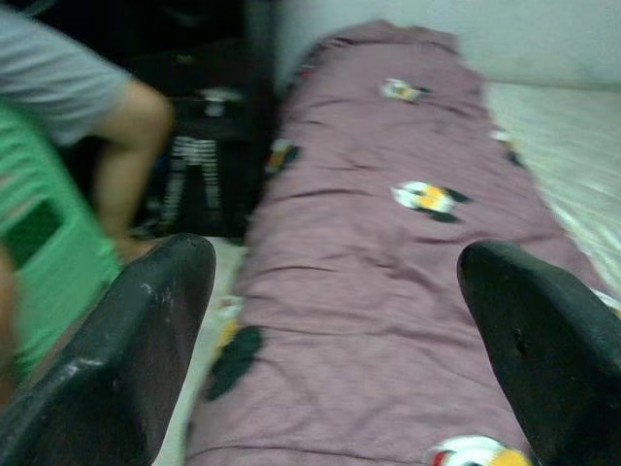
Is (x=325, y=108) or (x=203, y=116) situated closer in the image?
(x=325, y=108)

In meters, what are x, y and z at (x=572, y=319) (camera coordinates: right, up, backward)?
(0.041, -0.014, -0.062)

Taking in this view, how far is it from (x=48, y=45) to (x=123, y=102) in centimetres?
15.6

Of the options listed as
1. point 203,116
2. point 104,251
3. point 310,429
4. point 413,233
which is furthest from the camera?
point 203,116

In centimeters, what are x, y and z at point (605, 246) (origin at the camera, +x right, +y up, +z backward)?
(49.2, -2.3, -66.0)

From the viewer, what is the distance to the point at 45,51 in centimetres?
70.2

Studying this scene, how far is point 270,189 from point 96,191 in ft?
1.471

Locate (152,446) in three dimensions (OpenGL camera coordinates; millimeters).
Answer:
(-29, -39, -71)

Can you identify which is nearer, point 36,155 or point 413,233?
point 413,233

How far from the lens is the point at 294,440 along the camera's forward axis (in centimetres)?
37.5

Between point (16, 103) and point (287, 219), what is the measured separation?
0.536 meters

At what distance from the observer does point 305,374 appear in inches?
16.97

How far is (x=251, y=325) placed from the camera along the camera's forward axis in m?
0.499

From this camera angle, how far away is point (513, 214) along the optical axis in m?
0.686

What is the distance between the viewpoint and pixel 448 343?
1.528 feet

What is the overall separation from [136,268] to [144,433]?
1.13 inches

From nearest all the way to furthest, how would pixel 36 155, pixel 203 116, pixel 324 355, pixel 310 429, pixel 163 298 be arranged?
1. pixel 163 298
2. pixel 310 429
3. pixel 324 355
4. pixel 36 155
5. pixel 203 116

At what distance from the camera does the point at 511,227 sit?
0.649 meters

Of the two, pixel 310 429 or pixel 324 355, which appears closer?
pixel 310 429

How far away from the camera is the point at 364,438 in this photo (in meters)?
0.375

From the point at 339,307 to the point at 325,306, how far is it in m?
0.017

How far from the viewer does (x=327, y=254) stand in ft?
1.911

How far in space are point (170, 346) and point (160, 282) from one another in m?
0.013
